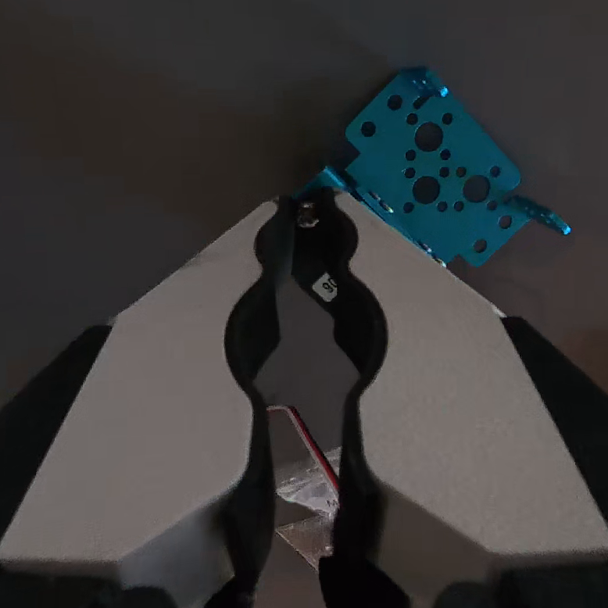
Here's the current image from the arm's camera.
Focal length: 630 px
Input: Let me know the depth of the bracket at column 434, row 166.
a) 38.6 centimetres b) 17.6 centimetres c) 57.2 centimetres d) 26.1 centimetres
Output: b
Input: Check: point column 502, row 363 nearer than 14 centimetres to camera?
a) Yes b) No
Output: a
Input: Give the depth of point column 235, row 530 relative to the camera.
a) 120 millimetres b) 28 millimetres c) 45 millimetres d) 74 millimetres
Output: d
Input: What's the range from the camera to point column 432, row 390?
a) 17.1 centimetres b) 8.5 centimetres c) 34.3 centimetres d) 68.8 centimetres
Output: b
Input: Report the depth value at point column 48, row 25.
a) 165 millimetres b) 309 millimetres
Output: a
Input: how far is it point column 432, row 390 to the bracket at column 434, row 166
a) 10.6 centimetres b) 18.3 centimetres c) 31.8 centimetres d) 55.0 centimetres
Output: a
